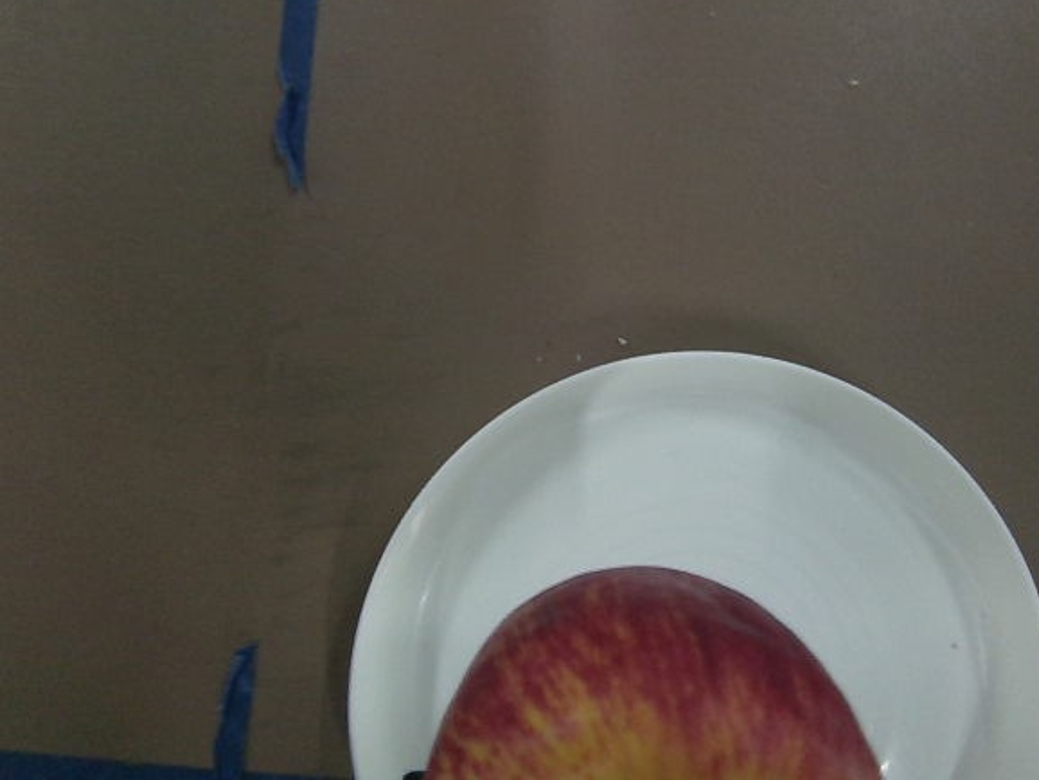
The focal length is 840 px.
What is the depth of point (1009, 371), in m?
0.24
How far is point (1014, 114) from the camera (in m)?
0.25
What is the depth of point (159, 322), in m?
0.24
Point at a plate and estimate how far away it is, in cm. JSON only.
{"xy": [752, 473], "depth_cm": 23.1}
